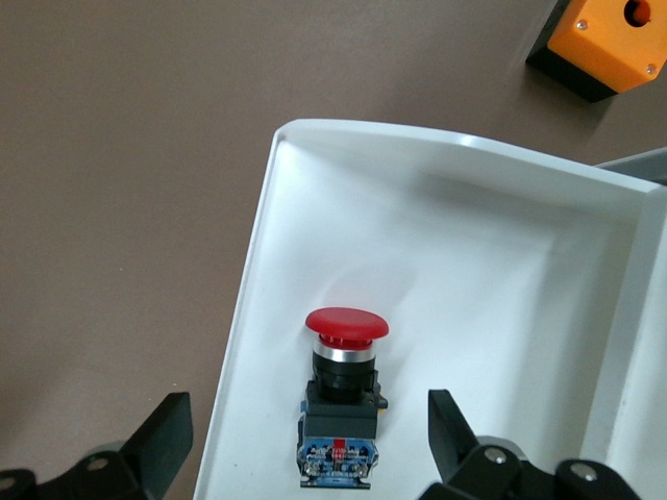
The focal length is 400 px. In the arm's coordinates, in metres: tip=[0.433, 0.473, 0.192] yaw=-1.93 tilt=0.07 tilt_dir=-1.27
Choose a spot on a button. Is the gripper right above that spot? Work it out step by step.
Button: pixel (343, 401)
Going straight down, the gripper lands at: (309, 372)
Offset right in the image ≈ 0.016 m
Offset up in the image ≈ -0.010 m
Image right, in the arm's axes = (cos(yaw), sin(yaw)) = (cos(-1.93), sin(-1.93)) = (-0.352, -0.936)
Image up, in the arm's axes = (-sin(yaw), cos(yaw)) = (0.936, -0.352)
Move = offset right × image right + offset up × image up = 0.016 × (-0.352, -0.936) + (-0.010) × (0.936, -0.352) = (-0.015, -0.011) m
New position = tip + move = (0.433, 0.473) + (-0.015, -0.011) = (0.418, 0.462) m
Distance to move = √((-0.015)² + (-0.011)²) = 0.019 m
Lined up (within 0.02 m)? 0.019 < 0.02, so yes
